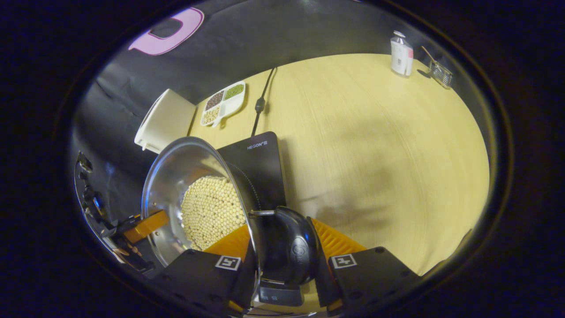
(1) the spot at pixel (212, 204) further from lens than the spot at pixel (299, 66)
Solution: no
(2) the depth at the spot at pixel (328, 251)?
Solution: I'd say 7.6 centimetres.
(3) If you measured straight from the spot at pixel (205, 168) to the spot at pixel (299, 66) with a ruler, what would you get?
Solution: Best guess: 40.0 centimetres.
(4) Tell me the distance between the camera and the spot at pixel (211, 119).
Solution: The spot at pixel (211, 119) sits about 34.5 centimetres away.
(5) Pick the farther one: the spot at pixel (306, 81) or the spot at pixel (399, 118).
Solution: It's the spot at pixel (306, 81).
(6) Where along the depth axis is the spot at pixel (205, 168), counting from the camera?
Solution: Roughly 21.2 centimetres from the viewpoint.
